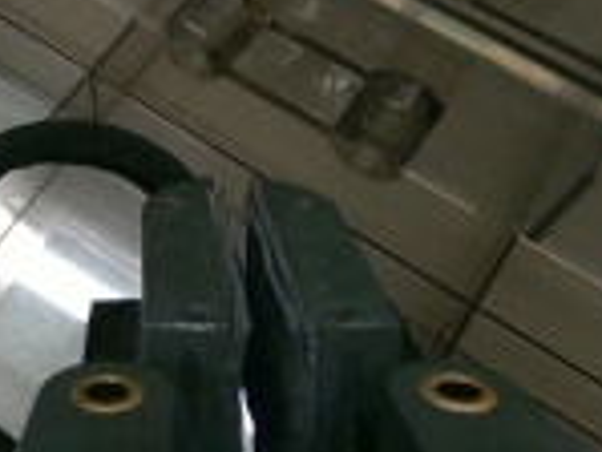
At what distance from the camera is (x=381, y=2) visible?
102mm

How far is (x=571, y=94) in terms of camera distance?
0.100 m

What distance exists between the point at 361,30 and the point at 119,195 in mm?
67

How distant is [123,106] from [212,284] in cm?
8.1

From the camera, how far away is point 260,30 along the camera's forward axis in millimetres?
112

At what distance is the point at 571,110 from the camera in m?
0.102

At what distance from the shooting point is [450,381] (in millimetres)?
75

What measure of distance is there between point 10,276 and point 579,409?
0.097 metres

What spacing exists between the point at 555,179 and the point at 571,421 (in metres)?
0.057

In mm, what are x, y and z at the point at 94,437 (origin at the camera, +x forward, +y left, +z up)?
(64, 15, -16)

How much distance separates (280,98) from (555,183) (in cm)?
3.5

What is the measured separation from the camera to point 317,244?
3.60 inches

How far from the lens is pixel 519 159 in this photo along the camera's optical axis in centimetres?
11.2

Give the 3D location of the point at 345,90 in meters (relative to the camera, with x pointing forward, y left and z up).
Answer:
(0.110, -0.005, 0.017)

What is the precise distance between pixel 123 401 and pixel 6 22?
116mm

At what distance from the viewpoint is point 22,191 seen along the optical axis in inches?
6.11

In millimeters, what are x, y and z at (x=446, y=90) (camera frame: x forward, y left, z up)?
(108, -17, 16)

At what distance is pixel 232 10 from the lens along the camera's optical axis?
11.0cm
